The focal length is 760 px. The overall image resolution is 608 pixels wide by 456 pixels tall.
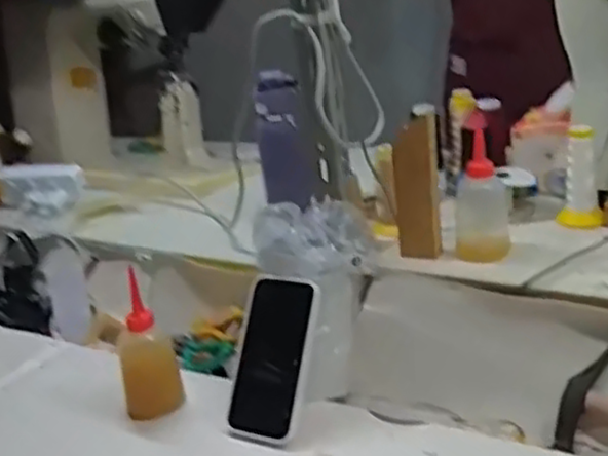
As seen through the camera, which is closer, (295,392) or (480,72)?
(295,392)

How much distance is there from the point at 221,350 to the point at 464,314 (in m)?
0.294

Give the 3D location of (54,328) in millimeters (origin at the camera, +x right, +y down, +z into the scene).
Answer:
(-367, 148, 1120)

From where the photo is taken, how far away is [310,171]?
3.499ft

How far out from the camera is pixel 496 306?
2.727 ft

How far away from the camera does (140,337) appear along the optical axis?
2.764 ft

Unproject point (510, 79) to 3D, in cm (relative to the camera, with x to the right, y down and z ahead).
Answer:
(49.4, -35.4, 180.7)

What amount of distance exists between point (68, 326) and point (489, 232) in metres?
0.614

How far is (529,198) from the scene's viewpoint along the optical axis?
1077mm

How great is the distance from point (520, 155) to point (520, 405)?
0.478 m

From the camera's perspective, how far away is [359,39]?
8.663ft

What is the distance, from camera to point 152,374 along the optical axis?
0.848 metres

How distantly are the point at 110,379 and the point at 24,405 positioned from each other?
100 mm

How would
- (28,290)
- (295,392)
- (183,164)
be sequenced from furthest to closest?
(183,164), (28,290), (295,392)

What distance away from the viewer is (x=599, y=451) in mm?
732

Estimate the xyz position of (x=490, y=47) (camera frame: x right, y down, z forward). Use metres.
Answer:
(0.450, -0.435, 1.826)

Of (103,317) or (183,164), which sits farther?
(183,164)

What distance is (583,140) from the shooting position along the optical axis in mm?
937

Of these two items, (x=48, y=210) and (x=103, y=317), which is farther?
(x=48, y=210)

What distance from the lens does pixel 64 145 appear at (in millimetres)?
1615

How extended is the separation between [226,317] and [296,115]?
298mm

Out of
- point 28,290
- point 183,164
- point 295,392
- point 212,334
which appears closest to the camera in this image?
point 295,392

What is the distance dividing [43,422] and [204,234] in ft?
1.507
